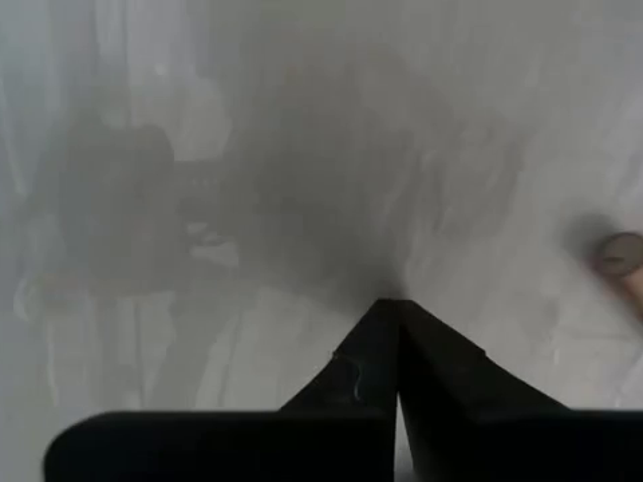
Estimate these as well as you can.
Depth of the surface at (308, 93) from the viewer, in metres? It's 0.087m away.
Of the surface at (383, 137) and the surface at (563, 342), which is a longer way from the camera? The more distant is the surface at (563, 342).
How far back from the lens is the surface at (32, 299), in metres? Roughly 0.101m from the viewpoint.
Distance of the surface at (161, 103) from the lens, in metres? Maybe 0.087m.
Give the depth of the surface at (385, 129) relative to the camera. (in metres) The depth is 0.091m.
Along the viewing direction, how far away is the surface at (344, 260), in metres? Looks like 0.103m.
